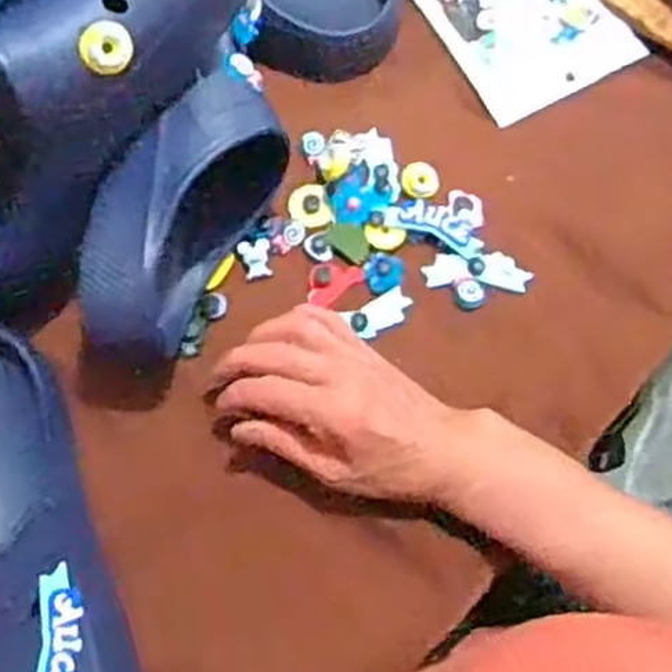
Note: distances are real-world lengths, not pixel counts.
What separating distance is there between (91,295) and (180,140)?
99 mm

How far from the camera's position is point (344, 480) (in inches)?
19.33

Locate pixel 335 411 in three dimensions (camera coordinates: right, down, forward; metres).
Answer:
(-0.001, 0.037, 0.477)

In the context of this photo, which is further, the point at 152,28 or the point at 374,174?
the point at 374,174

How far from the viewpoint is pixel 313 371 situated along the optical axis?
490 mm

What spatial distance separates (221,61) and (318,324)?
0.156m

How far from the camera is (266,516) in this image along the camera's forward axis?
531 mm

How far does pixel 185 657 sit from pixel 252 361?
0.513 feet

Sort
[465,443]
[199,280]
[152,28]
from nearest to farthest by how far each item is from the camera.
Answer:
[152,28], [465,443], [199,280]

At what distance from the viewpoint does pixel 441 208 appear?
0.577m

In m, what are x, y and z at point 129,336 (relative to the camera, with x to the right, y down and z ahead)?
(-0.116, -0.001, 0.523)

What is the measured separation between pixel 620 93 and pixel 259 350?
0.312 m

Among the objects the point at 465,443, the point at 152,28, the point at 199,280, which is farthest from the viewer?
the point at 199,280

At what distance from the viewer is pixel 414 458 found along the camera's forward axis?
48.3 cm

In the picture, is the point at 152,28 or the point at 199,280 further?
the point at 199,280

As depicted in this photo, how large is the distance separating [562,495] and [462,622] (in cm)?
8.7

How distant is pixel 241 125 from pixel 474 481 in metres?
0.229

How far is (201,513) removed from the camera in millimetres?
526

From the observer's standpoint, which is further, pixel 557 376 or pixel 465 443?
pixel 557 376

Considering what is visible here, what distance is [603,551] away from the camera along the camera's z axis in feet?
1.590

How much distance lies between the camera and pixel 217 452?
0.533m

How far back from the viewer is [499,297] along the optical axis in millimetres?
570

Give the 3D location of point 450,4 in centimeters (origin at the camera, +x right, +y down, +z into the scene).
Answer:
(8.0, -23.2, 63.4)
